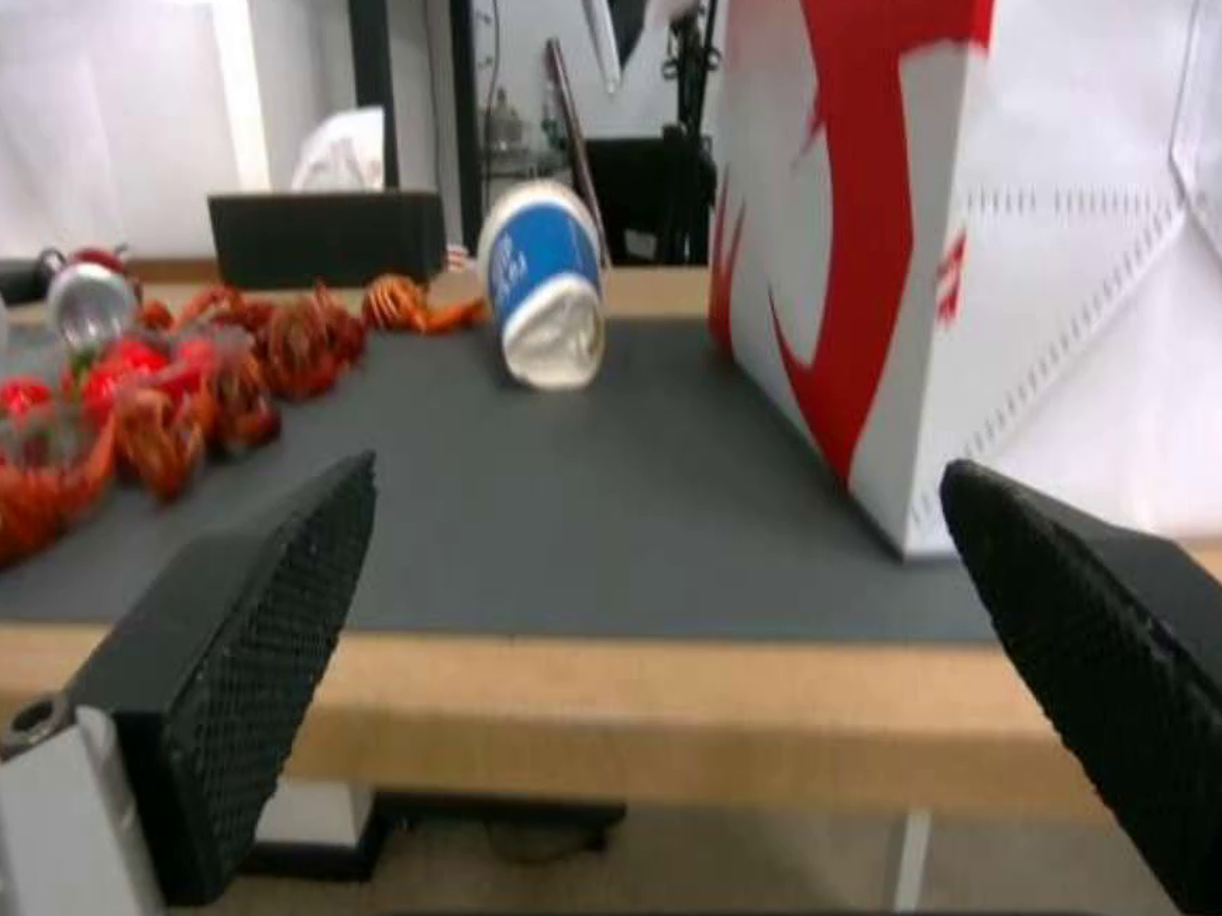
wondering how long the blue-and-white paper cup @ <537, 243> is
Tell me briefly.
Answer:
Looks like 13.2 cm.
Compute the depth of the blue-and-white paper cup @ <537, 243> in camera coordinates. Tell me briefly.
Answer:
45.3 cm from the camera.
